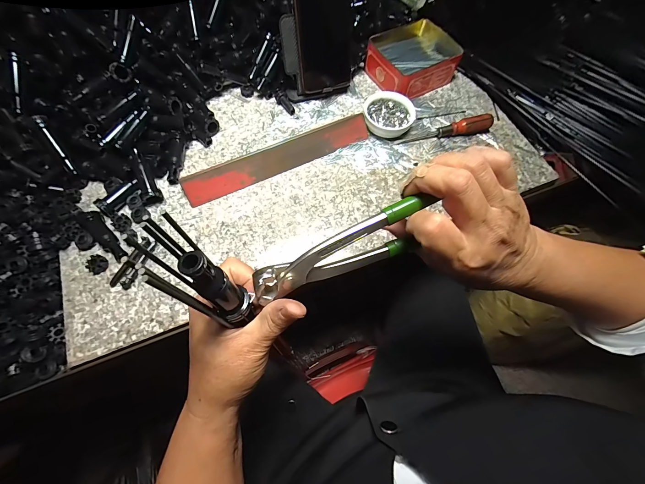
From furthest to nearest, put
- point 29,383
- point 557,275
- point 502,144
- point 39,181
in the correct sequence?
point 502,144 > point 39,181 > point 29,383 > point 557,275

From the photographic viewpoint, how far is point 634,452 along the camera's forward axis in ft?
0.530

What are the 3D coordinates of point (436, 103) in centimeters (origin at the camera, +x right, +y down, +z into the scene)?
(18.4, -22.3, 46.5)

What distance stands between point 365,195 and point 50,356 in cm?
39.3

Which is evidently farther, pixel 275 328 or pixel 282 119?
pixel 282 119

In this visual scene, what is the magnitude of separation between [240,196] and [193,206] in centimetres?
5.9

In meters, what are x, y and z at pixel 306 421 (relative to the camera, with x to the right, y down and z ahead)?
(-0.024, 0.265, 0.426)

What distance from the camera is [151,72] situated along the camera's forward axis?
40.9 centimetres

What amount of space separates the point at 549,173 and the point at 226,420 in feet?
1.636

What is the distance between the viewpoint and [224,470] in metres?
0.220

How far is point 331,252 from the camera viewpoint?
0.196m

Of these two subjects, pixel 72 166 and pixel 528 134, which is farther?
pixel 528 134

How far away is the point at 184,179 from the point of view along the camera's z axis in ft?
1.147

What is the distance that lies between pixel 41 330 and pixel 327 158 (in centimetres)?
38.1

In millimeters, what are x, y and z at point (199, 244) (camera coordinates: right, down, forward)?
(-146, 2, 344)

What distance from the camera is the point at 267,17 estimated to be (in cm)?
41.5

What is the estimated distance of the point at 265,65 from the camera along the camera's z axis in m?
0.428

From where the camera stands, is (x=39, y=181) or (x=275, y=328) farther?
(x=39, y=181)

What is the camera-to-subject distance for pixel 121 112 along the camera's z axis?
37.7cm

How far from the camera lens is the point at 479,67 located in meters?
0.484

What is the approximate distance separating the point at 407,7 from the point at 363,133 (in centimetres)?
34.7

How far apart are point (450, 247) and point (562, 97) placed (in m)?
0.458

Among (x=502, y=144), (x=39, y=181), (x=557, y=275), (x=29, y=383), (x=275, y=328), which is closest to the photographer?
(x=275, y=328)
